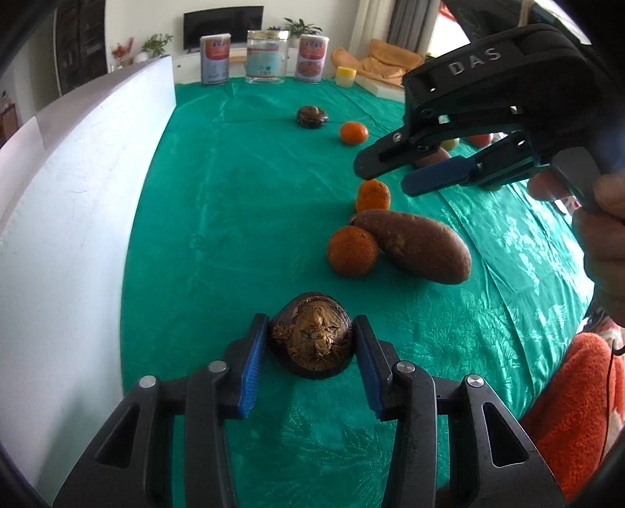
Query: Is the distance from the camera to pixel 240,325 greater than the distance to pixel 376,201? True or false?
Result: false
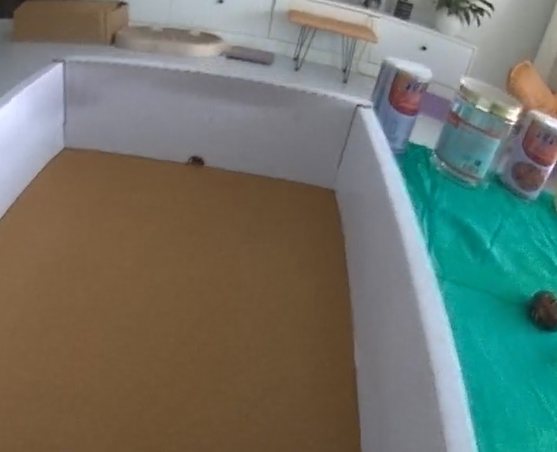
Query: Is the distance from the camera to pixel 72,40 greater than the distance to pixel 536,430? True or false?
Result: true
